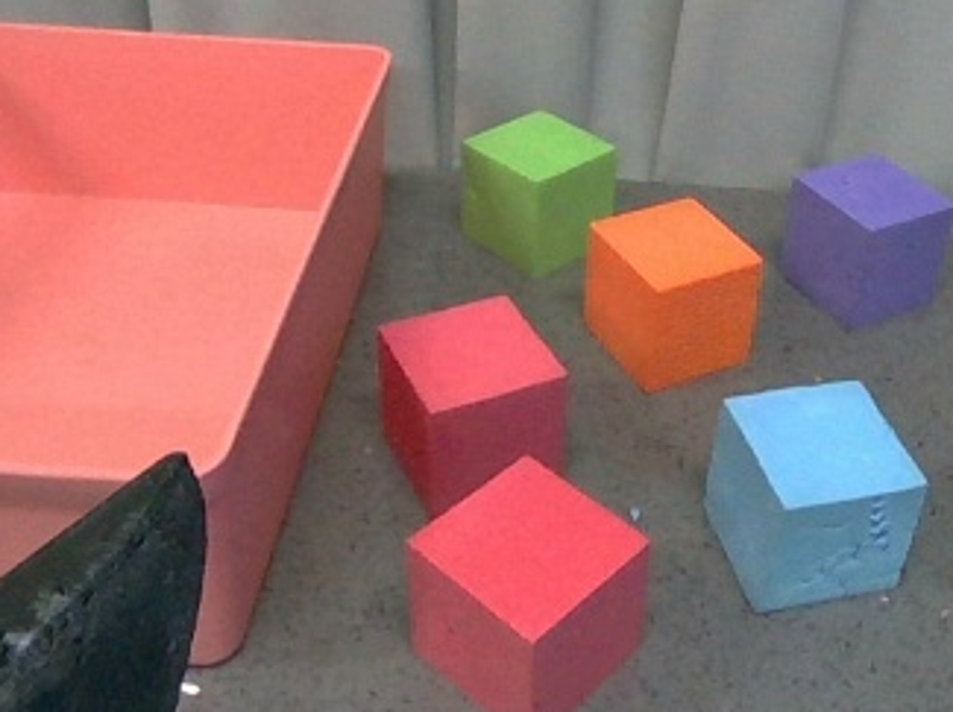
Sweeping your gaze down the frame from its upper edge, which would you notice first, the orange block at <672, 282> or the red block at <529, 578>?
The orange block.
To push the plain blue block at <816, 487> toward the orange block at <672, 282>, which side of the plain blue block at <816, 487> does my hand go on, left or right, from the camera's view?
Right.
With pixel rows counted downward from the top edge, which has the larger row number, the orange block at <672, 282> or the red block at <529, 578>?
The red block.
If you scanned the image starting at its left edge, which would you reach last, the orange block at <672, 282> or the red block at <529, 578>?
The orange block.
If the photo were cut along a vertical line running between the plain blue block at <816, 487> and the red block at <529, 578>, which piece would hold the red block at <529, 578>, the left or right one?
Left.
